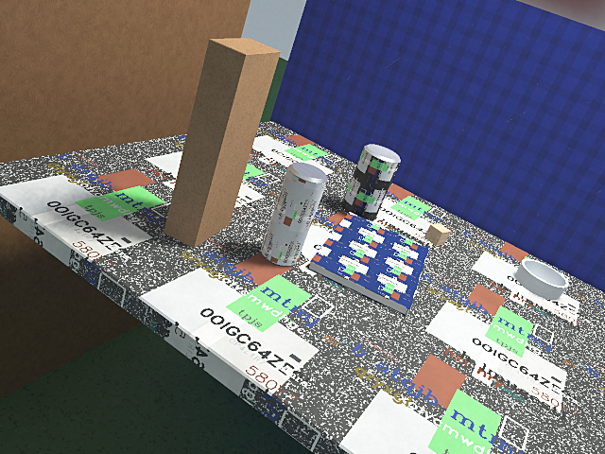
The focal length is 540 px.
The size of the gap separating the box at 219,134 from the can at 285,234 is 6.3 cm.
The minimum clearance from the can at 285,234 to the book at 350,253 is 1.6 cm.
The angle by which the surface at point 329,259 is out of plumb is 90 degrees.
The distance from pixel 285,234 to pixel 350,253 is 13.4 cm.
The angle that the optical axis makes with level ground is 26 degrees.
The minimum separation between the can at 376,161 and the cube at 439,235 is 9.3 cm.
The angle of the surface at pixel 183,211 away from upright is 0 degrees.
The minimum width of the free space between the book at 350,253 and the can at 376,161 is 0.6 cm.
